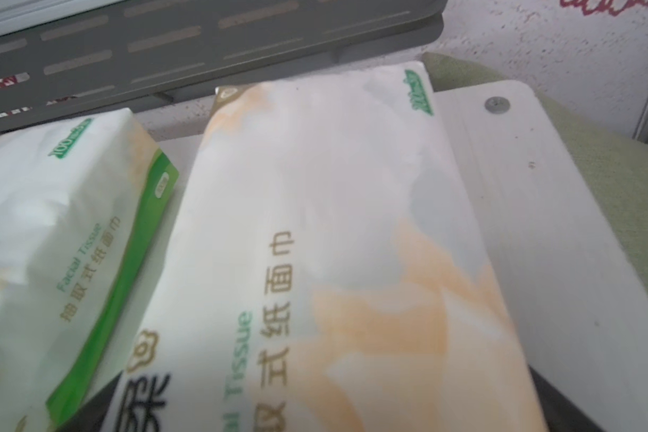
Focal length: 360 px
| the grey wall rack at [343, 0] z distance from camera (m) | 0.30 |
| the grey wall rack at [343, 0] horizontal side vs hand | right |
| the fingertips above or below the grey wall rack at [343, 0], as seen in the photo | below |
